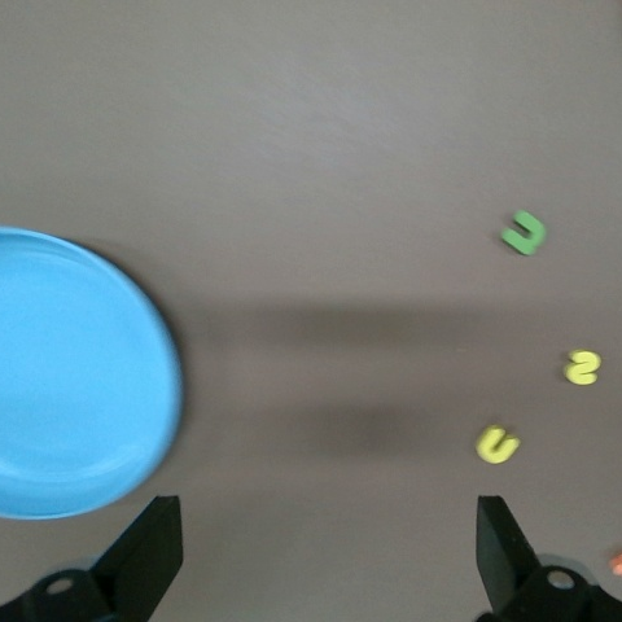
Input: Right or left: which way to slide the gripper toward the blue plate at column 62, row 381?
Output: left
